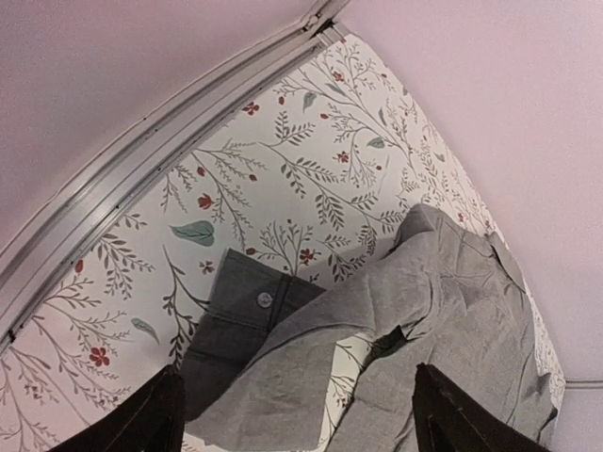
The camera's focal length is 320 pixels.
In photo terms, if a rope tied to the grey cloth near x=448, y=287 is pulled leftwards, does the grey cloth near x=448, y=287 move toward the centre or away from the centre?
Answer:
Toward the centre
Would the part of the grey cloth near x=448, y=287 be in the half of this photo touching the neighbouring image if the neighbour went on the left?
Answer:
No
